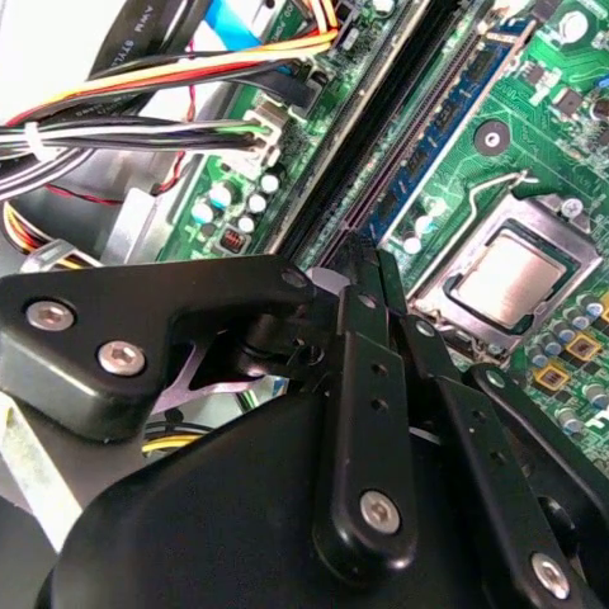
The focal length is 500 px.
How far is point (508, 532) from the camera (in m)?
0.072
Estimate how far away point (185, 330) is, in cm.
9.6
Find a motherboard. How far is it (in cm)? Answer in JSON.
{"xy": [543, 183], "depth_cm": 17.6}
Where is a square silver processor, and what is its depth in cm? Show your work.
Location: (514, 275)
Endpoints: (482, 314), (537, 249)
Span in the image = √((537 − 482)² + (314 − 249)²) = 85 px
True span ≈ 3.2 cm
Depth = focal length × true span / span in the image = 500 × 3.2 / 85 = 18.8 cm
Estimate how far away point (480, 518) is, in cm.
7.7
